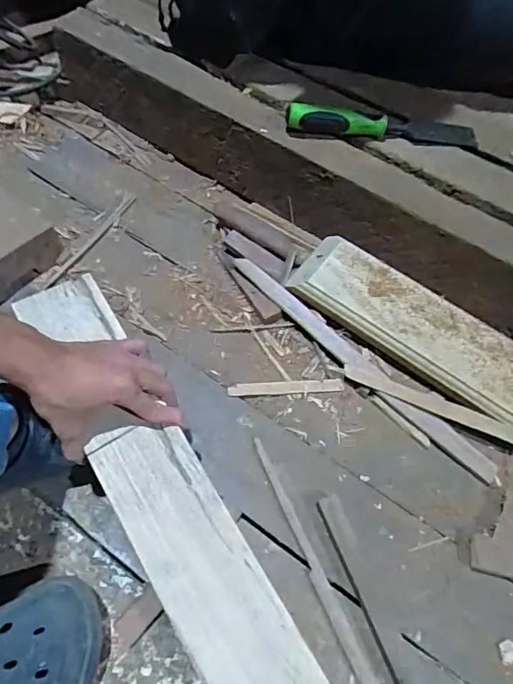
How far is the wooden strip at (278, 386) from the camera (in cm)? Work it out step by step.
Opposite edges: (227, 391), (344, 385)
Actual size ≈ 14.3 cm
Size in the image = √((344 − 227)² + (391 − 385)²) = 117 px
Focal length ≈ 450 px
Distance from the camera = focal length × actual size / size in the image = 450 × 14.3 / 117 = 55.0 cm
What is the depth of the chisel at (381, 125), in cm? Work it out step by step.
Opposite edges: (285, 118), (474, 135)
Actual size ≈ 24.7 cm
Size in the image = √((474 − 285)² + (135 − 118)²) = 190 px
Distance from the camera = focal length × actual size / size in the image = 450 × 24.7 / 190 = 58.5 cm
